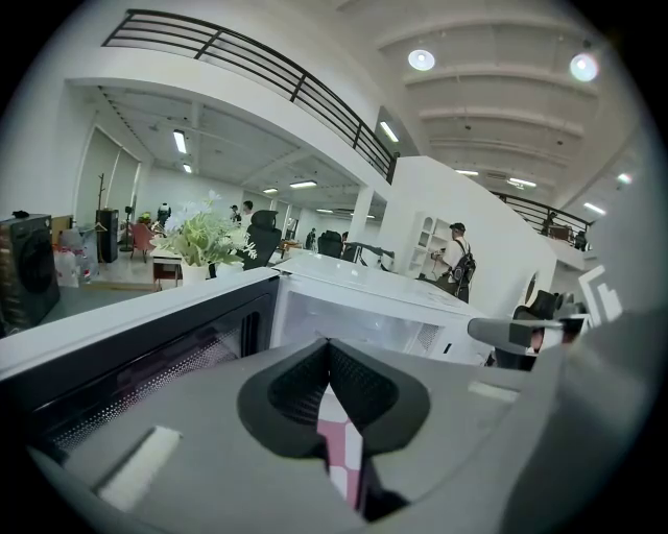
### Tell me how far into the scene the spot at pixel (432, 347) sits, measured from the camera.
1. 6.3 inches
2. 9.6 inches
2

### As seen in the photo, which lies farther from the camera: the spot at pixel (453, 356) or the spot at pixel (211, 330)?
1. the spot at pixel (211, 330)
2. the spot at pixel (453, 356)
2

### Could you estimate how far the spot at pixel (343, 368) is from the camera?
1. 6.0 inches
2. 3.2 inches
2

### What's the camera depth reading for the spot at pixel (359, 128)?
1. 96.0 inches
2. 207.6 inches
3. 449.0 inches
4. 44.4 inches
1

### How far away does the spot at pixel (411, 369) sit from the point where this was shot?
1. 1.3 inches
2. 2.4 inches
2

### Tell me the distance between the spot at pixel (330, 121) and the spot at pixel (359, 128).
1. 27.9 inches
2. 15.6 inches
1

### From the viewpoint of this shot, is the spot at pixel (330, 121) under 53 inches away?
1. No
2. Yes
1

